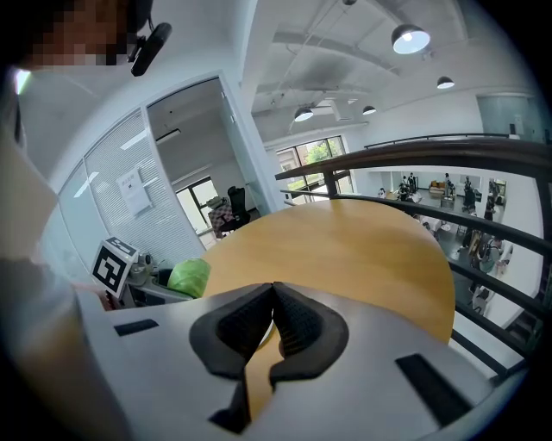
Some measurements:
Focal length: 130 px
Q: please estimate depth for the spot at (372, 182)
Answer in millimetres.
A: 5391 mm
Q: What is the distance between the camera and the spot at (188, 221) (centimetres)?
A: 124.8 cm
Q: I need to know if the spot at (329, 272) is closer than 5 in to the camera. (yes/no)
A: No
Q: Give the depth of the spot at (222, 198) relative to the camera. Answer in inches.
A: 116.3 in
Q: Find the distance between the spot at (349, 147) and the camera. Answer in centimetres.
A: 528.5 cm
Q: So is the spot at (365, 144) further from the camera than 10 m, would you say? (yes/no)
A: No
